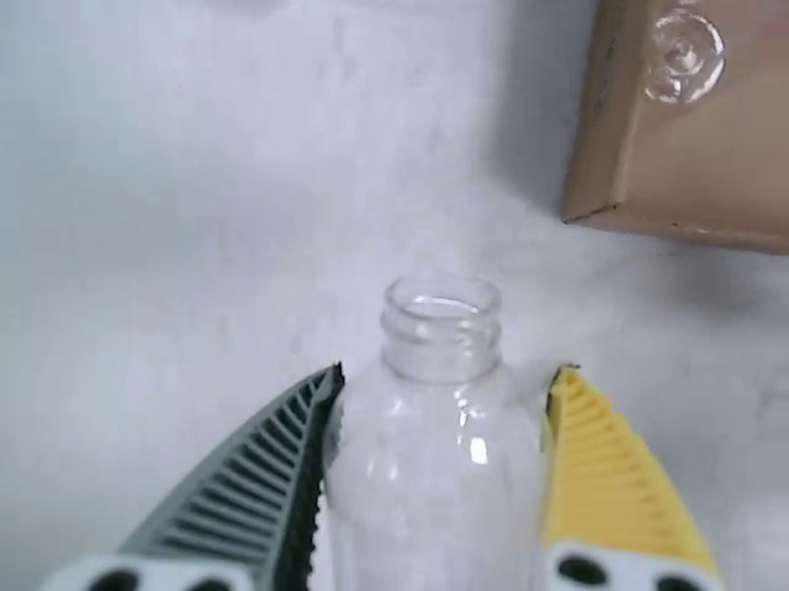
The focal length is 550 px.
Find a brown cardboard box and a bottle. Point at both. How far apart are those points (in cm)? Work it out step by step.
Brown cardboard box: pixel (697, 171), depth: about 22.1 cm
Bottle: pixel (437, 454), depth: about 10.8 cm
Gap across the image: about 13.7 cm
Depth gap = 22.1 - 10.8 = 11.3 cm
Distance = sqrt(gap across the image^2 + depth gap^2) = sqrt(13.7^2 + 11.3^2) = 17.8 cm
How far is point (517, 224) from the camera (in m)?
0.224
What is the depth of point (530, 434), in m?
0.110
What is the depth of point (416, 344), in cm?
11.6
